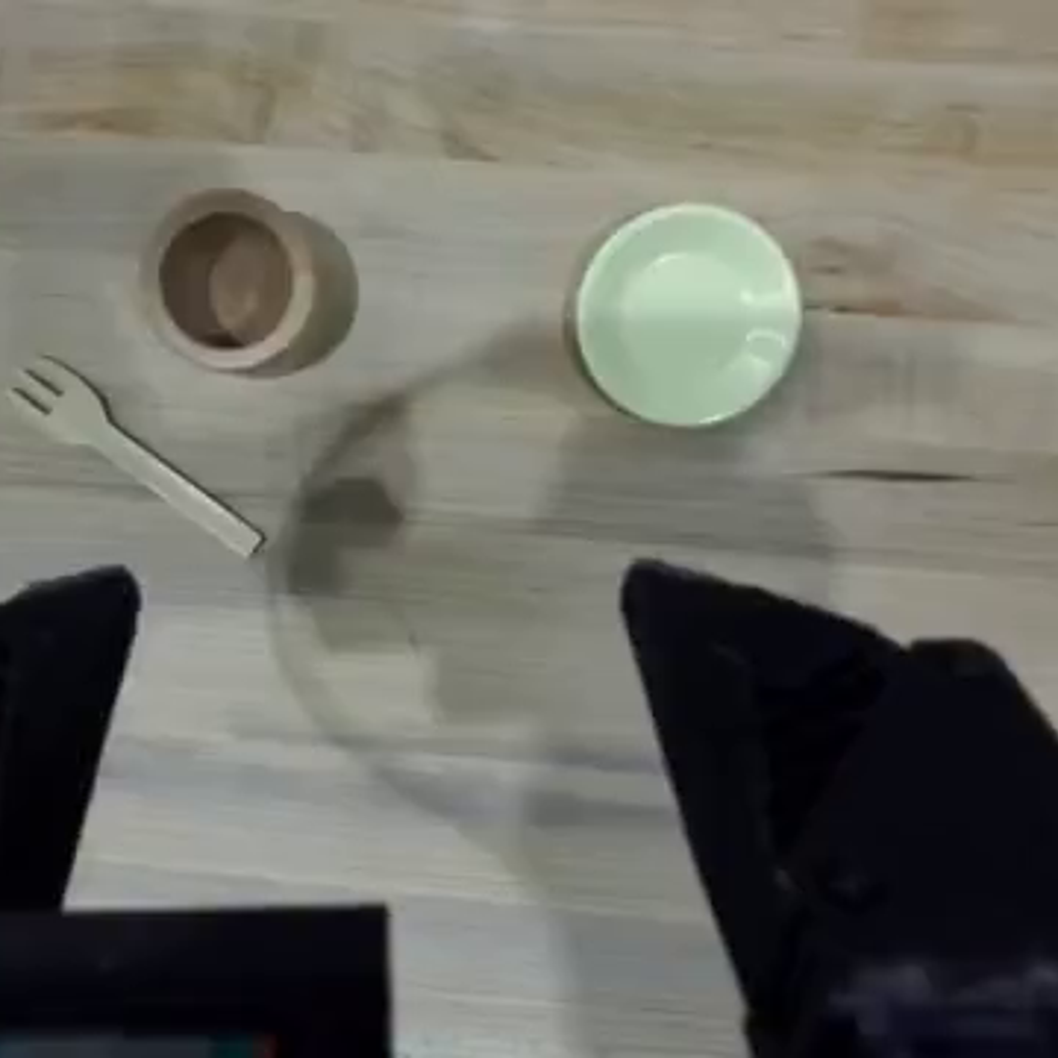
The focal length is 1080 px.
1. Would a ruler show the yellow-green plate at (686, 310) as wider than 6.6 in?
no
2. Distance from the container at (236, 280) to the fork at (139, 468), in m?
approximately 0.081 m
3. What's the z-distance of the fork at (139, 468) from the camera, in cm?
approximately 41.2 cm
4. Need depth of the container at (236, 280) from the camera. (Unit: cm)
approximately 39.4 cm
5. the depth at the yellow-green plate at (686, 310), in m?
approximately 0.393 m
